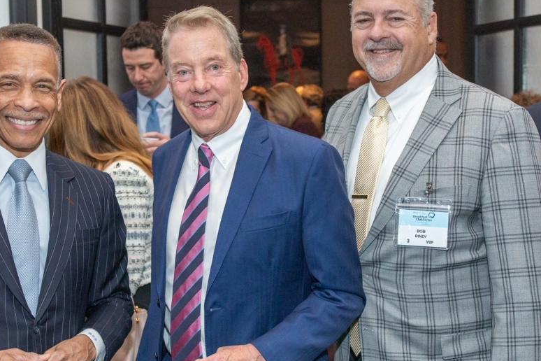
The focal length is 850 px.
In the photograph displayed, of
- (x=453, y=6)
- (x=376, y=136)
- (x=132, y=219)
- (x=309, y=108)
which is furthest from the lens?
(x=453, y=6)

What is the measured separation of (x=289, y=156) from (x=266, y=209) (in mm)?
137

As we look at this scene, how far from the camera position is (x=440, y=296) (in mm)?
2023

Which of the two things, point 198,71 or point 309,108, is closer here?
point 198,71

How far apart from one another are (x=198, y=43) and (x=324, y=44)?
32.8 feet

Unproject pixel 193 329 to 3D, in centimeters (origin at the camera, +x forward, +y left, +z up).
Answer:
(190, 17, -33)

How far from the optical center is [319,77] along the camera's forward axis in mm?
11733

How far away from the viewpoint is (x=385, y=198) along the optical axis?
81.4 inches

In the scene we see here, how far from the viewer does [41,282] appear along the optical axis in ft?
5.89

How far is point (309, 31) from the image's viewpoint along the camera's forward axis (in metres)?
11.7

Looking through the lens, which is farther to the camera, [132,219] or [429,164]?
[132,219]

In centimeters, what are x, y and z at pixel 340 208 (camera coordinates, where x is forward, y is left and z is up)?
(188, -15, -6)

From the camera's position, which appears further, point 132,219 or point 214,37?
point 132,219

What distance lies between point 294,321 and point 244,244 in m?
0.20

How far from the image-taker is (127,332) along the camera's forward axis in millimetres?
2002

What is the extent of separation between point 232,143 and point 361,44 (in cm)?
47

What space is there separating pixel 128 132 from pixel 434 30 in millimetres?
1091

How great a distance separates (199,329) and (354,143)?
2.30 feet

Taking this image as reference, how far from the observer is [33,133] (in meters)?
1.86

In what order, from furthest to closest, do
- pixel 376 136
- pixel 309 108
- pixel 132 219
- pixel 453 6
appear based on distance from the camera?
pixel 453 6, pixel 309 108, pixel 132 219, pixel 376 136

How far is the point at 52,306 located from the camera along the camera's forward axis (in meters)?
1.80

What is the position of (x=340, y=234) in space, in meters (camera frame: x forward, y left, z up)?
(1.86, -0.15, -0.12)

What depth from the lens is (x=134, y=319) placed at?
2.68m
